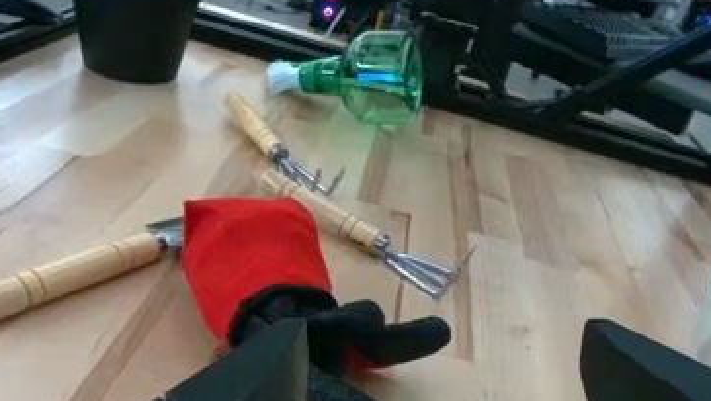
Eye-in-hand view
Determine whether point <286, 184> is positioned farther from the camera than point <661, 378>. True or false?
True

What distance is point <700, 243> from the camera at?
About 52.2 cm

Determine whether point <520, 288> is positioned at a distance of less than 30 cm from the camera. True or false?
False

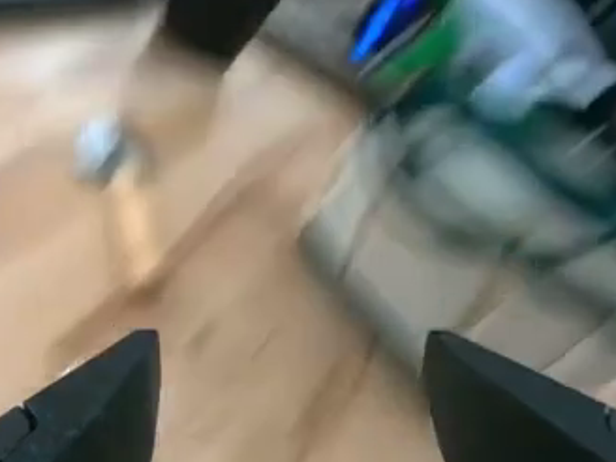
Determine whether point <385, 415> is positioned farther from the camera than point <106, 147>. True or false?
False

What distance is point <459, 419> from the camera at?
About 9.5 cm

Determine whether point <515, 346> is positioned at a distance of less than 10 cm from the camera. True or false?
False

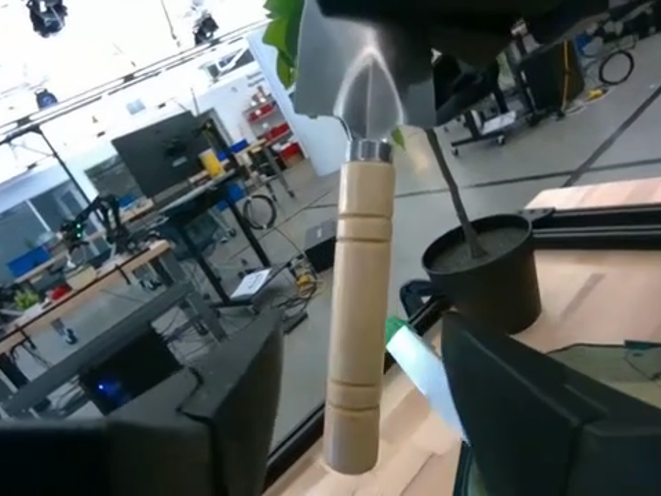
Determine whether point <349, 84> is positioned farther from the camera than point <587, 259>. True or false?
False

What distance is point <229, 427> from the camera at?
About 6.3 cm

Determine whether point <462, 329> is positioned at a distance of less than 4 cm from the camera. True or false?
False

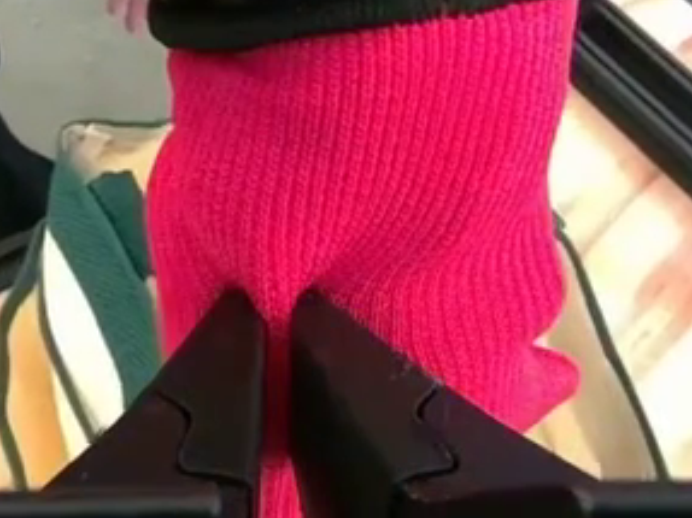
Determine whether point <430, 384> is positioned farther from the camera than point <391, 42>. True or false?
False

What distance is point <343, 251> from the camera at?
About 10.4 cm

Determine whether point <384, 218> is positioned at a distance of less than 4.7 cm from the camera. True or false?
False

